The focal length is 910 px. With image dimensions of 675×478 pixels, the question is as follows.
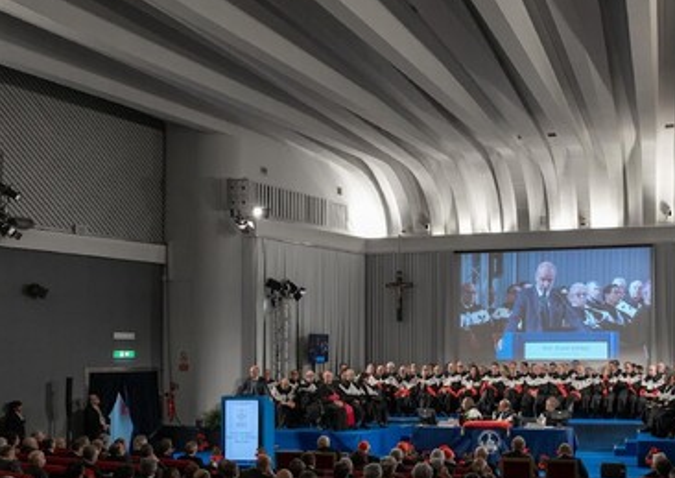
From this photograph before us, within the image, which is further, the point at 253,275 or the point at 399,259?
the point at 399,259

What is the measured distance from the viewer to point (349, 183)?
22701 mm

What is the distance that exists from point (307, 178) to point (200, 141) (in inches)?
133

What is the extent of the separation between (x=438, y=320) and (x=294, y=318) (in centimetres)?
402

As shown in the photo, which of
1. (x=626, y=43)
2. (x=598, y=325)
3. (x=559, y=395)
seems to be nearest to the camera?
(x=626, y=43)

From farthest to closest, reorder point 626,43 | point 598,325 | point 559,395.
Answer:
point 598,325, point 559,395, point 626,43

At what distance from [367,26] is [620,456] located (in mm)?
8272

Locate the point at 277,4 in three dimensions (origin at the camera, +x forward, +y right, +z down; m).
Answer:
(11.80, -0.75, -2.96)

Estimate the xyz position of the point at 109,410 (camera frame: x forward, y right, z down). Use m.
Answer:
(16.24, -4.05, 3.06)

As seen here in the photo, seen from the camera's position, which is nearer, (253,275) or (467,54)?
(467,54)

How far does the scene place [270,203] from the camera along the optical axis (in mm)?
19125

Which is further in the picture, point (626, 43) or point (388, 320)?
point (388, 320)

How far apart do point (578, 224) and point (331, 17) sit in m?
10.5

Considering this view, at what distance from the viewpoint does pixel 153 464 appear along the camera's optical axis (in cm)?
810

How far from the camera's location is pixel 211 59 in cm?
1419

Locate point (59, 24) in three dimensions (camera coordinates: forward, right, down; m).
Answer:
(11.60, -3.41, -2.62)

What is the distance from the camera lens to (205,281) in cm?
1764

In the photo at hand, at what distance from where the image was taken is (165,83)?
1546 centimetres

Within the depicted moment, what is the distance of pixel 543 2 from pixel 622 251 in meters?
9.72

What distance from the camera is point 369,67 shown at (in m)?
14.6

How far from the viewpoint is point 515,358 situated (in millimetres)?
20784

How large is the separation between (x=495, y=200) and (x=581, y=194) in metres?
2.13

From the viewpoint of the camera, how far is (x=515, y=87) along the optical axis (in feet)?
52.1
